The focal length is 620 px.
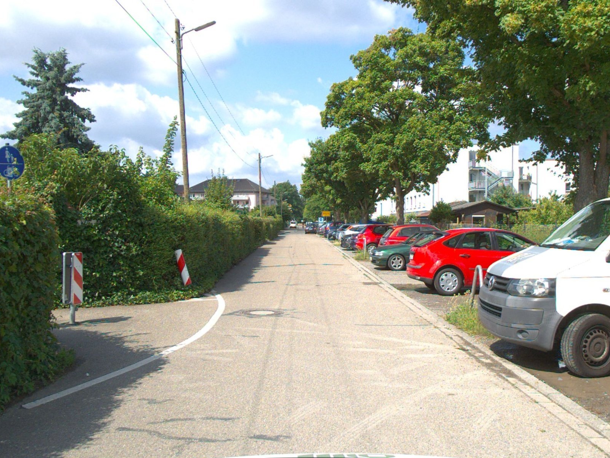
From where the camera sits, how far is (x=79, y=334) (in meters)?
8.53

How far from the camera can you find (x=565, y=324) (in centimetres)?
672

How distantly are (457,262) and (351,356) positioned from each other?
289 inches

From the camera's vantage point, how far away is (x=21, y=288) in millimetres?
5460

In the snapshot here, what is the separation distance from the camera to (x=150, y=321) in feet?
32.0

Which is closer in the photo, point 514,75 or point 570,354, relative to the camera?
point 570,354

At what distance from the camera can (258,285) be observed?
15510mm

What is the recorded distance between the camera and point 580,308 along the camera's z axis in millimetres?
6698

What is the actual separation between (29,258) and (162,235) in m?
7.06

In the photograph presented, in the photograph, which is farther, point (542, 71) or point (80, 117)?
point (80, 117)

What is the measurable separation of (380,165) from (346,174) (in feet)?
8.24

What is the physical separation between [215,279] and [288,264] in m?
8.05

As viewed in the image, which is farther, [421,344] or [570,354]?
[421,344]

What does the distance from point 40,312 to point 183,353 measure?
1923 mm

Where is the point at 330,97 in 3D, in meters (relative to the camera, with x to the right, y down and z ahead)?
(1.11, -5.44, 26.71)

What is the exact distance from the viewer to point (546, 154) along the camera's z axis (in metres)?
10.5

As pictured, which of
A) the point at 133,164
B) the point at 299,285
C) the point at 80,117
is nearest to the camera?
the point at 133,164

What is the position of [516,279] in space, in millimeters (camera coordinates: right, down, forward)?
(2363, 540, 6851)

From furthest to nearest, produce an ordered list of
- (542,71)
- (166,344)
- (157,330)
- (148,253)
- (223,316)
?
(148,253), (223,316), (157,330), (542,71), (166,344)

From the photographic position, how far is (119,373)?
6.41m

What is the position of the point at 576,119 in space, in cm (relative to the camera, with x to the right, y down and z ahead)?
(394, -152, 886)

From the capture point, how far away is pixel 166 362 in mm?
6912

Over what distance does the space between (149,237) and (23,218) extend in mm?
7033
